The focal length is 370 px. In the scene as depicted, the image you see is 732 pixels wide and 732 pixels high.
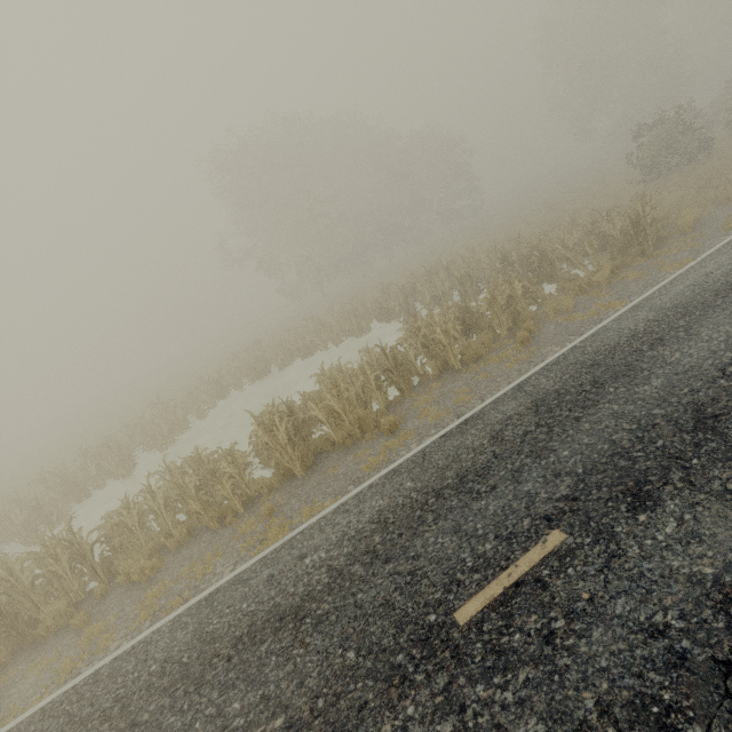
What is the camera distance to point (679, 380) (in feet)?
20.8

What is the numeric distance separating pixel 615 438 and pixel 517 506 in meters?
1.97

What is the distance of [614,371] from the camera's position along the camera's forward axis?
7391 mm

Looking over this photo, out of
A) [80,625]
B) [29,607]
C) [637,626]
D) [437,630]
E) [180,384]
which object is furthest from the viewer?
[180,384]

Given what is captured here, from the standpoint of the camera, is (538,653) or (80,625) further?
(80,625)

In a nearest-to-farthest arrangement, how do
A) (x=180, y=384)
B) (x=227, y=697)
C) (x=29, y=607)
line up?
(x=227, y=697) < (x=29, y=607) < (x=180, y=384)

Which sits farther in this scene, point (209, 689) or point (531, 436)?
point (531, 436)

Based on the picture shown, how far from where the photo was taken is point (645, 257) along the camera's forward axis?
1237 cm

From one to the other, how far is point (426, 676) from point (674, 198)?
795 inches

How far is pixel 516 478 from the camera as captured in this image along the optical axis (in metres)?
5.98

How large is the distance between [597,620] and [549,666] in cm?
69

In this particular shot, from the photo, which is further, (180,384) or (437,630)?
(180,384)

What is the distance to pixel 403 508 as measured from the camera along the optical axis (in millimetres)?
6570

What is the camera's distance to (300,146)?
3262 cm

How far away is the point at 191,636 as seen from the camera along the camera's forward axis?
6094 millimetres

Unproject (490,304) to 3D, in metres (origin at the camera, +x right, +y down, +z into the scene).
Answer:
(3.93, -1.94, 11.59)

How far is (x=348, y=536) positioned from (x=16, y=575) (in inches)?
326

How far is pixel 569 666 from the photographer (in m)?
3.58
